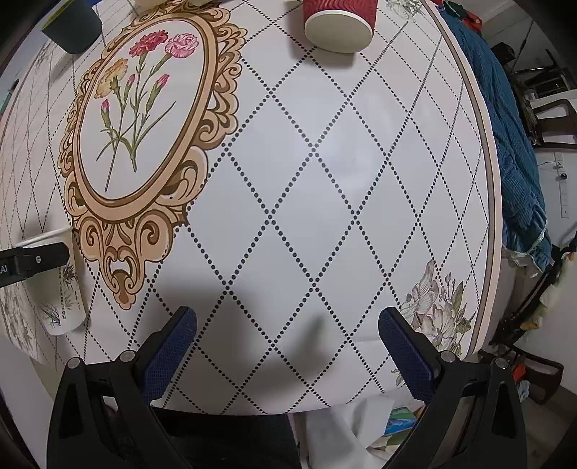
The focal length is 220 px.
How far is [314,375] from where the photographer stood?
0.184m

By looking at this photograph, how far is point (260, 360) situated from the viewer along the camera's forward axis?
17.7cm

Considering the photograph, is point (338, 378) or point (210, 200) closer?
point (210, 200)

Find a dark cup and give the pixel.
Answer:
(72,25)

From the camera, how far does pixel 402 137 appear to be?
172 millimetres

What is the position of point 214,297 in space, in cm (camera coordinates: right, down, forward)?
(-5.7, 4.1, 16.7)

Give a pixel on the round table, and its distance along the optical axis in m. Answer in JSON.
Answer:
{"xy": [324, 162], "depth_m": 0.166}

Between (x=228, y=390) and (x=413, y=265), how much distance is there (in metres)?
0.215

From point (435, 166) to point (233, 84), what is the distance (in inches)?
8.14

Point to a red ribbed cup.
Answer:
(339, 21)

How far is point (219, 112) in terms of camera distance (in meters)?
0.152

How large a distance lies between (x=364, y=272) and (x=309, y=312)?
0.057m

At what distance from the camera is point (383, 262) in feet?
0.593

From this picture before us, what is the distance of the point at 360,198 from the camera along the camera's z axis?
173 mm

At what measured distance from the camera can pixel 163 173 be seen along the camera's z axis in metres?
0.153

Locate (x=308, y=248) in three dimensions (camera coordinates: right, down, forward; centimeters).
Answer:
(1.7, 0.2, 17.2)

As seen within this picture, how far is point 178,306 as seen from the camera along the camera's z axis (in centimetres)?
16.5

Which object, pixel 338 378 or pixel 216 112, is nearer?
pixel 216 112

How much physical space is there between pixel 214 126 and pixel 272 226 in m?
0.094
